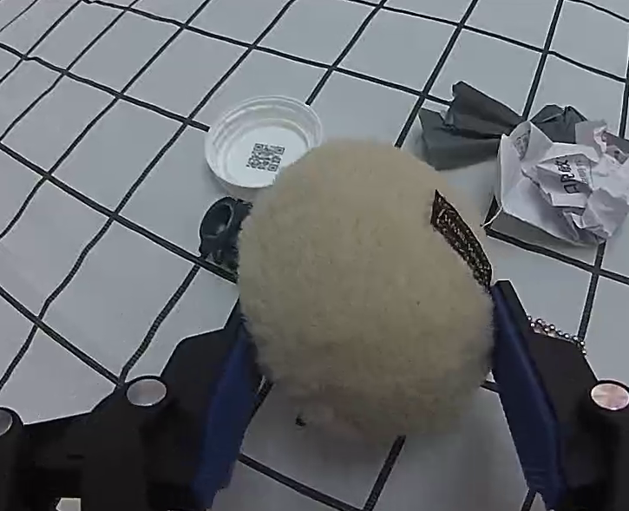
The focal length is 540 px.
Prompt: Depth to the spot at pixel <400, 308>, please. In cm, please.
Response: about 9.7 centimeters

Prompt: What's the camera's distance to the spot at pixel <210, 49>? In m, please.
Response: about 0.217 meters

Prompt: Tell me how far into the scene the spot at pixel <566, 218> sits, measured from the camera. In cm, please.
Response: about 14.5 centimeters

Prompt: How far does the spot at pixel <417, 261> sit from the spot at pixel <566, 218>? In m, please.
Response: about 0.072 meters

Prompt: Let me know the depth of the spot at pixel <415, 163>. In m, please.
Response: about 0.118 meters

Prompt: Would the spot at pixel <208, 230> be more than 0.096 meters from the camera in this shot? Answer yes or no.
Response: yes

